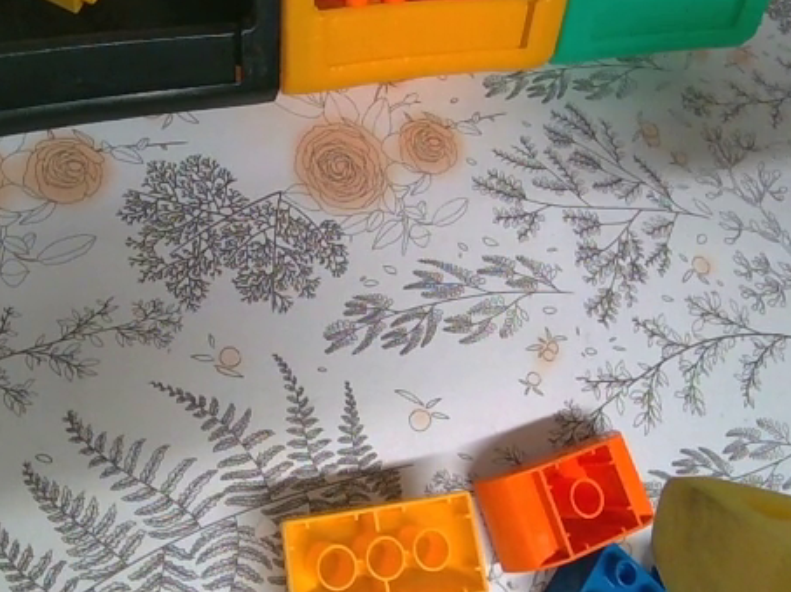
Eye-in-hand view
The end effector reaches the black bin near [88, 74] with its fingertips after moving 0.071 m to the left, 0.032 m up and 0.153 m forward.
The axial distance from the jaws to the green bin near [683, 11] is 0.250 m.
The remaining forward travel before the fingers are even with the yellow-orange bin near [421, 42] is 0.197 m.
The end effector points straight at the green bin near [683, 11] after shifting 0.166 m to the right and 0.043 m up.
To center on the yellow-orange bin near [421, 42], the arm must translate right.
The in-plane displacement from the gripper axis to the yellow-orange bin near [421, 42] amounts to 0.042 m to the right and 0.035 m up.
